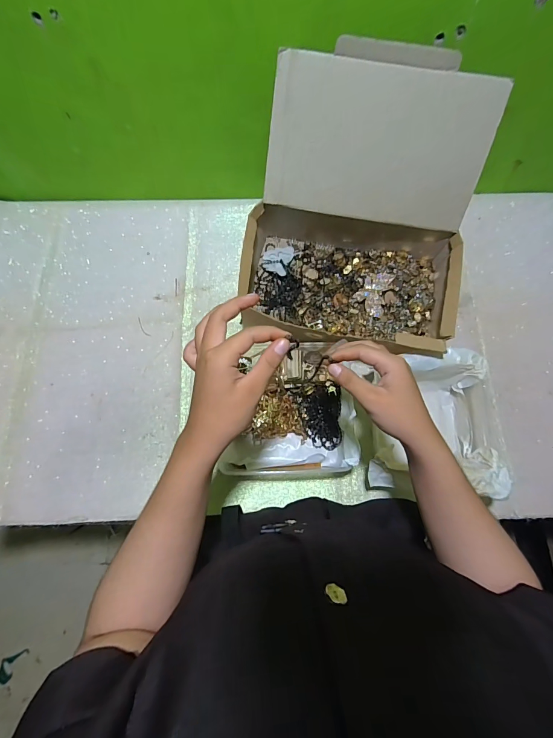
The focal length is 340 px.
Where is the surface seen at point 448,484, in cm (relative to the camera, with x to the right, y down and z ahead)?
(16.2, 10.9, 32.5)

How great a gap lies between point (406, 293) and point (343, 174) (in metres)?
0.217

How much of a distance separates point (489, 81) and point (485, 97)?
1.6 centimetres

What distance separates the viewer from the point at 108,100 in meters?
0.516

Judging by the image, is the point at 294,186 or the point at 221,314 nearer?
the point at 221,314

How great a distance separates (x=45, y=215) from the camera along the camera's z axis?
0.668 meters

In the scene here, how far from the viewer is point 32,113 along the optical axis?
0.531 m

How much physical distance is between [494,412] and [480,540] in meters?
0.316

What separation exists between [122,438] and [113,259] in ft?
1.120

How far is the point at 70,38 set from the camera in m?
0.441

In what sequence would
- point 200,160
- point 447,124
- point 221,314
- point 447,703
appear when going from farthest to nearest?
point 200,160 > point 447,124 > point 221,314 > point 447,703

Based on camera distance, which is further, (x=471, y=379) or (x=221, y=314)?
(x=471, y=379)

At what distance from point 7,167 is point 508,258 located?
3.121ft

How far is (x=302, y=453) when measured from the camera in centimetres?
54.4

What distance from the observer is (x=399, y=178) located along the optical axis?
52.6cm

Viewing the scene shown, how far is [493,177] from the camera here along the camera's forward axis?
0.651 m

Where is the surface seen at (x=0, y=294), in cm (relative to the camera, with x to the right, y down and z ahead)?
(-49.9, -13.5, 62.4)

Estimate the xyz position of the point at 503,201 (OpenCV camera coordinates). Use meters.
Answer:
(0.442, -0.326, 0.670)

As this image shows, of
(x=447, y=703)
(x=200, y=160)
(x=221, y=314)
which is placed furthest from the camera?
(x=200, y=160)

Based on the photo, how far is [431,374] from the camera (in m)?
0.524

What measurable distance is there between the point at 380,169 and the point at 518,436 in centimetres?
47.6

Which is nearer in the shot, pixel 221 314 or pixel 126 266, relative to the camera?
pixel 221 314

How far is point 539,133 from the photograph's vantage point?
56.7 centimetres
